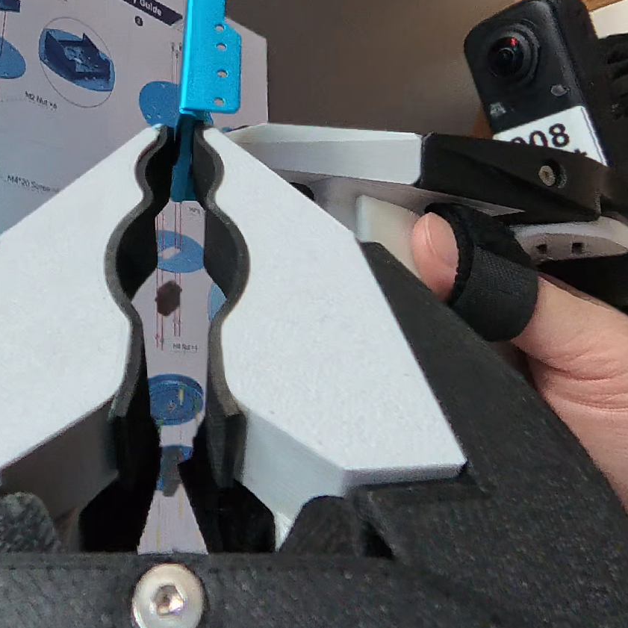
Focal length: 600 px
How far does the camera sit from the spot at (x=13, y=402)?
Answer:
The spot at (x=13, y=402) sits about 69 millimetres away.
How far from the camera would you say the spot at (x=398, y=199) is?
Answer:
Somewhere near 172 millimetres.
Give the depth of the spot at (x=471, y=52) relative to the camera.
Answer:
It's roughly 257 millimetres from the lens.
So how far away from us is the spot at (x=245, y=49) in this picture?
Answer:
321 millimetres.
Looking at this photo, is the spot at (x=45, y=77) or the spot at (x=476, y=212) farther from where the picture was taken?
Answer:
I think the spot at (x=45, y=77).
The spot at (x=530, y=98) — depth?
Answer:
About 245 millimetres from the camera.
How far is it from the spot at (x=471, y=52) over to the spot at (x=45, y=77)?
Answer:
It comes to 179 millimetres.
